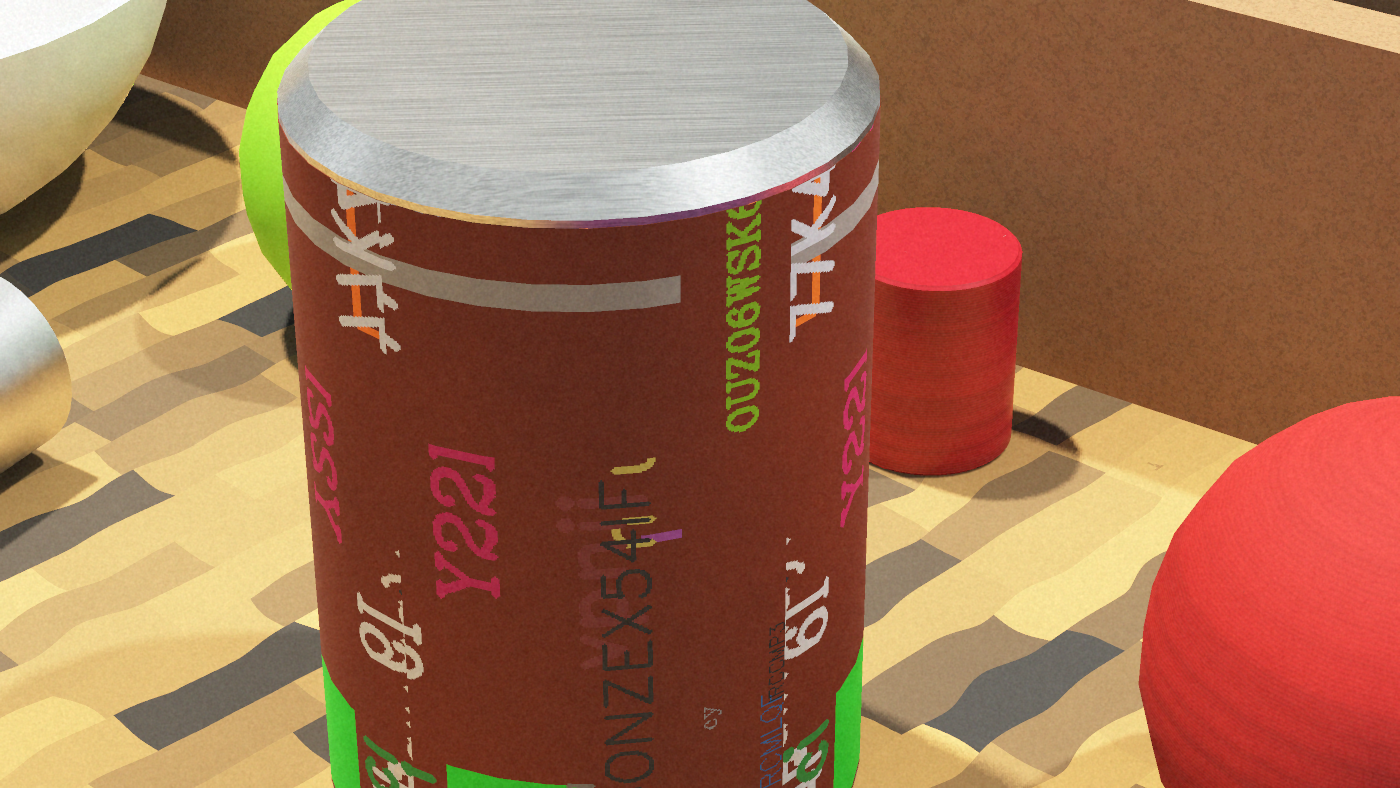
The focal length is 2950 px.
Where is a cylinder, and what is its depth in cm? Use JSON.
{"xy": [943, 340], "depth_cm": 47.1}
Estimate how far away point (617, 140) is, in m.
0.340
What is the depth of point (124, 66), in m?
0.540
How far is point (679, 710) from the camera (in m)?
0.368
